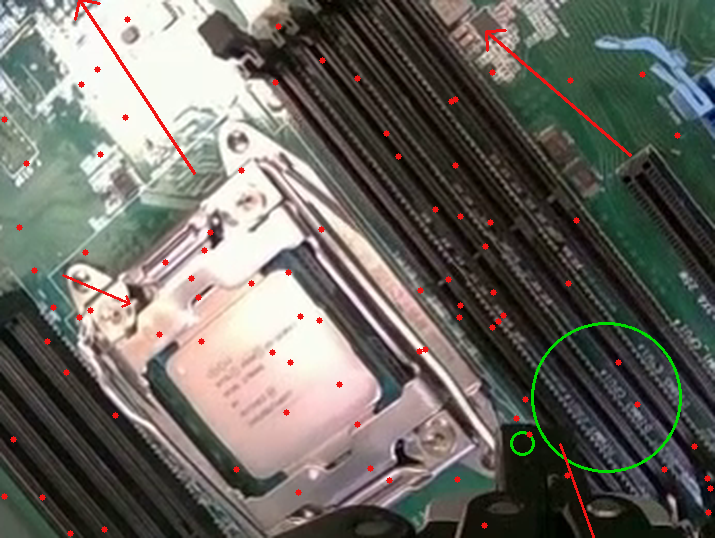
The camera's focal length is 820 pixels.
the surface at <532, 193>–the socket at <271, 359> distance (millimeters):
71
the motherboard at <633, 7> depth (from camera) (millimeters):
158
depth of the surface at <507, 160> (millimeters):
168
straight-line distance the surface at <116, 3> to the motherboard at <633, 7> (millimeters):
116
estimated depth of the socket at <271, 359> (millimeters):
193
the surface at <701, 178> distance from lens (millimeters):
162
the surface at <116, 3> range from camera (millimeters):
192
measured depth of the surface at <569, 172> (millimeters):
169
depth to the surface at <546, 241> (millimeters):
172
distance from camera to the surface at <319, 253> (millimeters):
185
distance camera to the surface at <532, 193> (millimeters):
168
